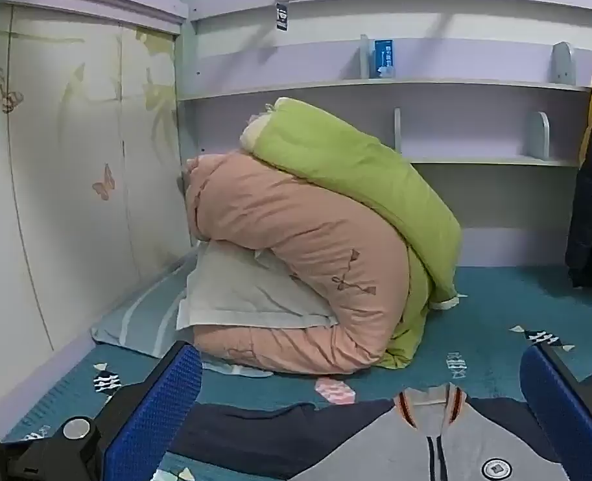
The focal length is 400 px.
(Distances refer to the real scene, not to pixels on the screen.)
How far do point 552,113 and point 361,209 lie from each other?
0.756 meters

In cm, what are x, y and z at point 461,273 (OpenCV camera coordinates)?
(53.7, 11.1, 121.5)

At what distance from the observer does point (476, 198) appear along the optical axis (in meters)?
1.201

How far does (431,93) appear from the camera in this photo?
1105 millimetres

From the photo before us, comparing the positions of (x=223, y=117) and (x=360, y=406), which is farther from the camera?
(x=223, y=117)

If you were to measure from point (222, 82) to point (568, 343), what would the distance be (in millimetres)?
1316

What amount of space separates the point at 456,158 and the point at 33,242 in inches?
43.78

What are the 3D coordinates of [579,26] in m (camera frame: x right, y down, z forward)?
(0.903, -0.719, 0.924)

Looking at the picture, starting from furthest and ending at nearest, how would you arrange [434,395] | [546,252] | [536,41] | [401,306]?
[546,252] > [536,41] > [401,306] > [434,395]

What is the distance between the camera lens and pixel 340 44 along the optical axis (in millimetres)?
1160

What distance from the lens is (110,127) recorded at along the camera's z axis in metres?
0.977

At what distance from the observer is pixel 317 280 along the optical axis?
78.7 cm

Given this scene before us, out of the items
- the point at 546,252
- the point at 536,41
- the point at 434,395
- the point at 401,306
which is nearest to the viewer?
the point at 434,395

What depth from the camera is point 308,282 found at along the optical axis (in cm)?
80.9

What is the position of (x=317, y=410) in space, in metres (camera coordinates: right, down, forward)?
(0.032, 0.318, 0.701)

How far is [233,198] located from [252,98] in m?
0.586

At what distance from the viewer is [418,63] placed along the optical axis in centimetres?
110.8

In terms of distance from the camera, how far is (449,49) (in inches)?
42.17

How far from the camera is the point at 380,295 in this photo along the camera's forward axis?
0.751 metres

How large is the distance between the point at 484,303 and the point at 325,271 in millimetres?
543

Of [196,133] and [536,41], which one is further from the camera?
[196,133]

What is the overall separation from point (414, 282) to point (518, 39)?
88.0cm

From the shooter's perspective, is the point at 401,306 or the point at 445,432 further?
the point at 401,306
